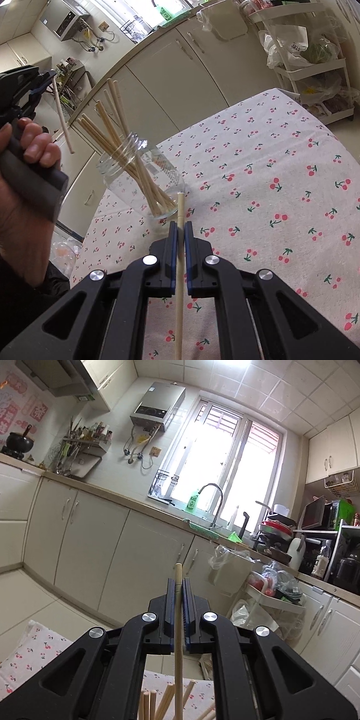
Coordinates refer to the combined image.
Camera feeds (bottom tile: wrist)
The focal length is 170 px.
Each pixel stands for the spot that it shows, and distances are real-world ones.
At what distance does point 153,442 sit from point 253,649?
165.5cm

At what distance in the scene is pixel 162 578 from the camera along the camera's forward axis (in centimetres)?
90.8

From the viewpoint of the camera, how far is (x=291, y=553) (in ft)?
3.473

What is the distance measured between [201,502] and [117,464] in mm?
854

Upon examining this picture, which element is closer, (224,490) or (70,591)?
(70,591)

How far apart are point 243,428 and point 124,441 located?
1.289m

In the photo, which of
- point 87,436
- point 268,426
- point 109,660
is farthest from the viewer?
point 268,426

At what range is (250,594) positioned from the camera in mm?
738

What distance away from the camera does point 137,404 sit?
124.1 cm

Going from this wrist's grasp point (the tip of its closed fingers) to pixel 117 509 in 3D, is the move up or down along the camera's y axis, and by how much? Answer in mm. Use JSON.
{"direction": "up", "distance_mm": 205}

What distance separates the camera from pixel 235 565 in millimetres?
764

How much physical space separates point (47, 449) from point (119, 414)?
2.772ft

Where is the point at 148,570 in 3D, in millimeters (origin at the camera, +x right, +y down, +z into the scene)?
(-173, 166, 906)

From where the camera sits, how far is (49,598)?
2.794ft

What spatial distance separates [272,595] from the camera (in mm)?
674

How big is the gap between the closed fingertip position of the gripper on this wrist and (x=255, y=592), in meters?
0.701

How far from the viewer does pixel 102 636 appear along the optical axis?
0.062 metres

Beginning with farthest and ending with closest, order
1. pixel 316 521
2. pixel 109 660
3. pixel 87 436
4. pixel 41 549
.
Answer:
pixel 87 436 → pixel 316 521 → pixel 41 549 → pixel 109 660

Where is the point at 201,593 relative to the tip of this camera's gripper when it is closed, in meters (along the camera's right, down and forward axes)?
(0.120, 0.255, 0.765)

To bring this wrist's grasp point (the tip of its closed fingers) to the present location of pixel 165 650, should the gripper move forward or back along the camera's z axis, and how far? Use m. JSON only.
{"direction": "back", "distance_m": 0.064}

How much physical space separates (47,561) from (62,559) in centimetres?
15.2

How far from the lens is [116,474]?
1.389 meters

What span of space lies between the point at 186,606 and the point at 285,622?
976 mm

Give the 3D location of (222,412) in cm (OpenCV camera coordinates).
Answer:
(49.9, -145.7, 152.1)

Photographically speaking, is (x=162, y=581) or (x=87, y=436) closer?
(x=162, y=581)

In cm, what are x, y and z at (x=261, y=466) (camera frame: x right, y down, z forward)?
(86.0, -77.0, 153.7)

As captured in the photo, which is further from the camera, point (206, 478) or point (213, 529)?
point (206, 478)
